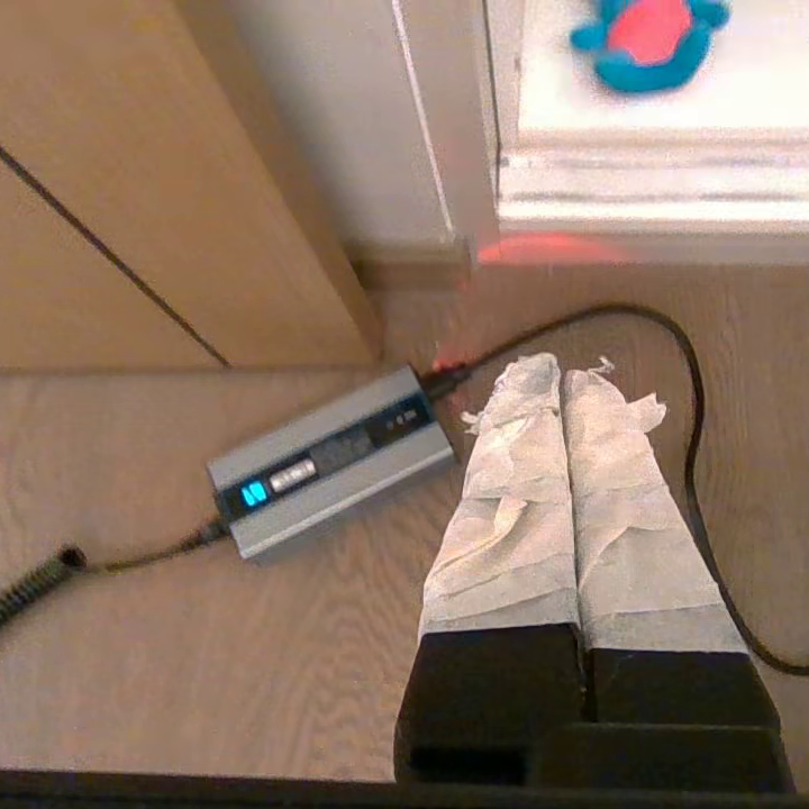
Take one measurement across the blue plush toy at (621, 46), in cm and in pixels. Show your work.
Actual size ≈ 13.1 cm
Endpoints: (574, 46), (709, 46)
Apparent size = 709 - 574 = 135 px
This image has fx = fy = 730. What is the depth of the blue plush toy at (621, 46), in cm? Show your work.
Depth = focal length × actual size / apparent size = 730 × 13.1 / 135 = 70.8 cm
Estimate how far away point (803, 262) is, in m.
0.736
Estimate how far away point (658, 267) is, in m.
0.747
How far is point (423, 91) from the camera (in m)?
0.540
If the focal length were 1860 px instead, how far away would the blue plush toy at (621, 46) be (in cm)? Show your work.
Depth = focal length × actual size / apparent size = 1860 × 13.1 / 135 = 180.5 cm
